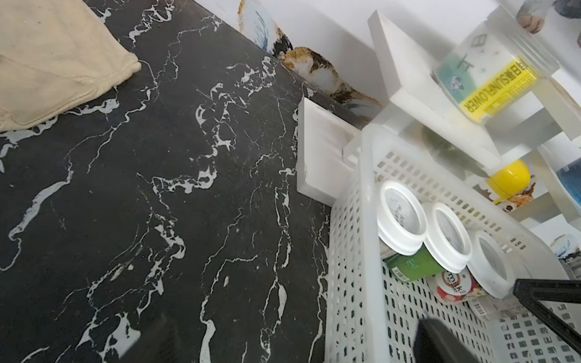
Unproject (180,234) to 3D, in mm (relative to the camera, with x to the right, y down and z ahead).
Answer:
(-89, 39, 280)

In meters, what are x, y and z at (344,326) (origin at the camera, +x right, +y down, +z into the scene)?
(0.042, 0.104, 0.270)

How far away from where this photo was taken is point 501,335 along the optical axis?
1.454 feet

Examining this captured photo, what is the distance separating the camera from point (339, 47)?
1.672ft

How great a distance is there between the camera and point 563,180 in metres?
0.45

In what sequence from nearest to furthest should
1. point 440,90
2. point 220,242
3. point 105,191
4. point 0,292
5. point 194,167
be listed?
point 0,292, point 105,191, point 220,242, point 194,167, point 440,90

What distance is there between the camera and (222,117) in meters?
0.37

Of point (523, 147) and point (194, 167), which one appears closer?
point (194, 167)

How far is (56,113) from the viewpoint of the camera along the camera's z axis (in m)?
0.26

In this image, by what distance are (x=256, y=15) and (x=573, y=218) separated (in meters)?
0.50

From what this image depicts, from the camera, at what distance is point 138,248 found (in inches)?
10.08

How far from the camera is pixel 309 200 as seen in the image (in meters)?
0.39

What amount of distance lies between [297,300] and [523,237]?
30.6 centimetres

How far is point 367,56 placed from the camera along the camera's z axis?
51.4 cm

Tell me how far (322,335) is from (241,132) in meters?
0.21

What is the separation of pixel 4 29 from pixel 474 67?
425 mm

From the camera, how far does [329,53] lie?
1.700ft

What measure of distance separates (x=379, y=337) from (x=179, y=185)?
0.20 metres

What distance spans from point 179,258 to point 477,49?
331 mm

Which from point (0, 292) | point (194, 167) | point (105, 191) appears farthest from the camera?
point (194, 167)

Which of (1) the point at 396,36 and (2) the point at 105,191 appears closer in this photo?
(2) the point at 105,191

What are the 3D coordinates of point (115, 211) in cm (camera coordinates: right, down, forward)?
(-13.2, 2.0, 25.9)

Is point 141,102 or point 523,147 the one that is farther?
point 523,147
